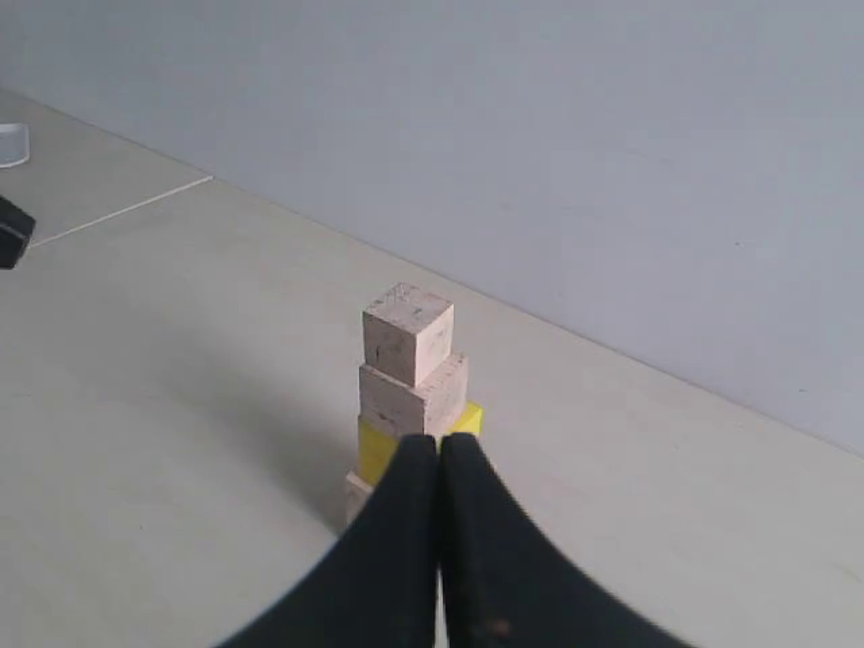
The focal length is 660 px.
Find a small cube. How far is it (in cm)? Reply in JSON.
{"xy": [409, 323], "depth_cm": 39.7}
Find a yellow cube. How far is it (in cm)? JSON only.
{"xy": [375, 446], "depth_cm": 44.4}
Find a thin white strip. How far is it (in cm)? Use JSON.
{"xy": [208, 178], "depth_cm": 105.8}
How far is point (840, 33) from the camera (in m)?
0.485
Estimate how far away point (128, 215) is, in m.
0.948
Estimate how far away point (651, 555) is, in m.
0.525
